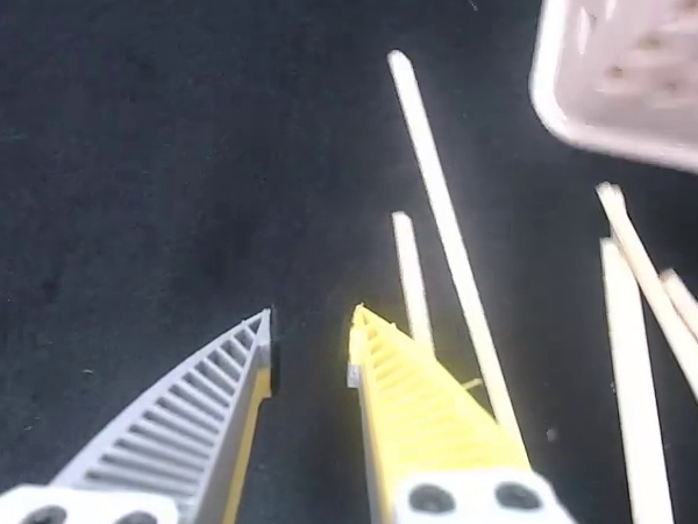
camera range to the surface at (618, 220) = 0.176 metres
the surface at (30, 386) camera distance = 0.157 metres
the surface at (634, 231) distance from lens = 0.176 metres
